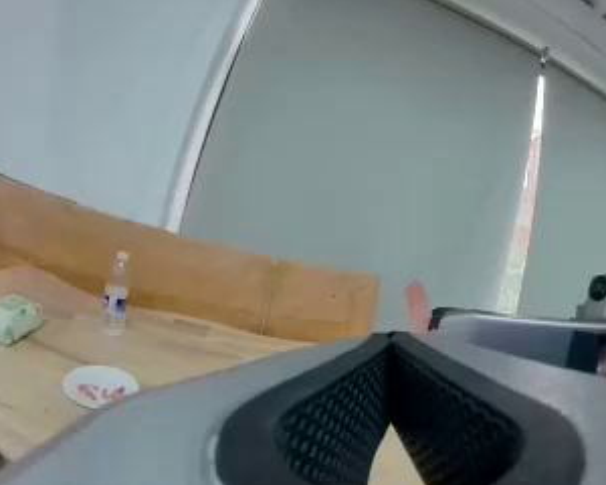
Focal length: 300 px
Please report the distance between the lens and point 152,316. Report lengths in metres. Around 1.081 m.
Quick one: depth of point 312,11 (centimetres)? Maybe 128.3 cm.
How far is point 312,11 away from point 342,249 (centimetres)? Looks like 120.2 cm.
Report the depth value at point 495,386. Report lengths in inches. The camera is 2.7 in from point 495,386.
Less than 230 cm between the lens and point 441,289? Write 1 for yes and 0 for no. 1
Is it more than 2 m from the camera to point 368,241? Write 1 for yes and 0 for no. 0
